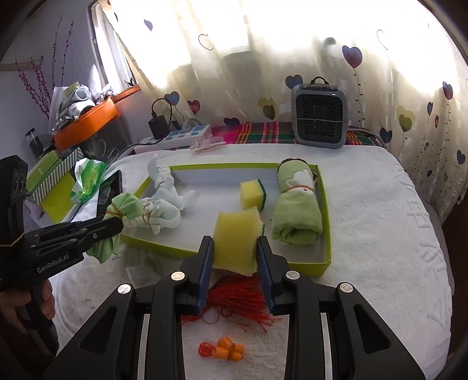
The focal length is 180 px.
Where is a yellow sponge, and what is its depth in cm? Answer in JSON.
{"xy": [236, 232], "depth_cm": 11.4}
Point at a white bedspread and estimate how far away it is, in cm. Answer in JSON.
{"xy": [385, 207], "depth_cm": 19.0}
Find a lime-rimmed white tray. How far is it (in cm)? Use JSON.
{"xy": [216, 182], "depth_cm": 29.2}
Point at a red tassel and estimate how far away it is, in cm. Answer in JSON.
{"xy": [237, 294], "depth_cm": 14.3}
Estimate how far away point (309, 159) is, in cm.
30.6
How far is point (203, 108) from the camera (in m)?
0.50
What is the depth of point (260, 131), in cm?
45.0
